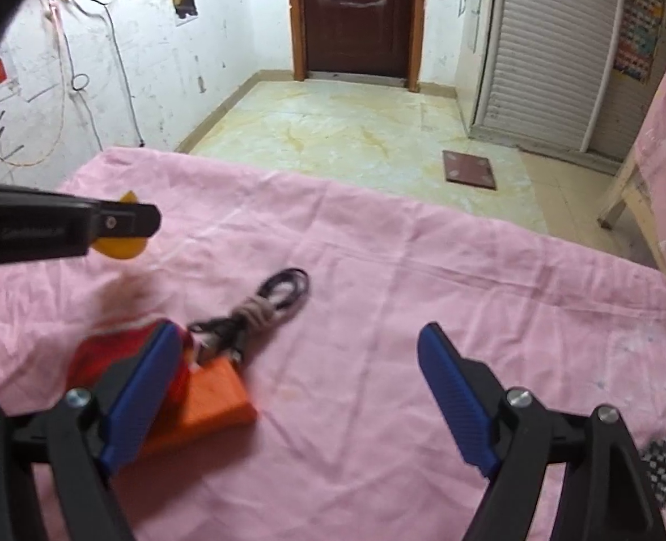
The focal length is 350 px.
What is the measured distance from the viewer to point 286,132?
1764 millimetres

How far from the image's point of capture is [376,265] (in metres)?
0.20

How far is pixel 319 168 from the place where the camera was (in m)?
1.55

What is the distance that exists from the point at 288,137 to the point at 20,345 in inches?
68.69

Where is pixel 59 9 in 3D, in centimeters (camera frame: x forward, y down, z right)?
(59.9, -81.1, -84.5)

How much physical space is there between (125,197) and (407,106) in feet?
7.15

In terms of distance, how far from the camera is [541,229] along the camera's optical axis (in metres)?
1.32

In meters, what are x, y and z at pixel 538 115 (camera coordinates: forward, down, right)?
(1.556, -0.816, 1.170)

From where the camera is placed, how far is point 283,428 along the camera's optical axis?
14.5cm

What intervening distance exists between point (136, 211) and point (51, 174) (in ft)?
3.53

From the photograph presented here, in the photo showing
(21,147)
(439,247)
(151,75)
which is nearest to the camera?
(439,247)

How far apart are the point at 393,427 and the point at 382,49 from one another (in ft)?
8.25

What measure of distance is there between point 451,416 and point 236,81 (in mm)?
2368

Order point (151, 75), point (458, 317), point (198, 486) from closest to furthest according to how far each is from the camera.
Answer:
point (198, 486) → point (458, 317) → point (151, 75)

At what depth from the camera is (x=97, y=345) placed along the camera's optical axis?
135mm

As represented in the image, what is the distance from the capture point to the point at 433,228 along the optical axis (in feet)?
0.71

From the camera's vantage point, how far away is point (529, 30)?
1.21m

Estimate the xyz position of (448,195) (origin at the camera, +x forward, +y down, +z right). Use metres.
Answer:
(1.439, -0.315, 0.505)

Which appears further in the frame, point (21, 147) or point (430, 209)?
point (21, 147)

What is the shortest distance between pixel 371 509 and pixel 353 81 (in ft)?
8.43

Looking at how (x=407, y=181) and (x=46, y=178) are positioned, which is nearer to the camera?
(x=46, y=178)

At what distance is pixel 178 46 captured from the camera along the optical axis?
1295mm

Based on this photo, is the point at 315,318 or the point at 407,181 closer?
the point at 315,318
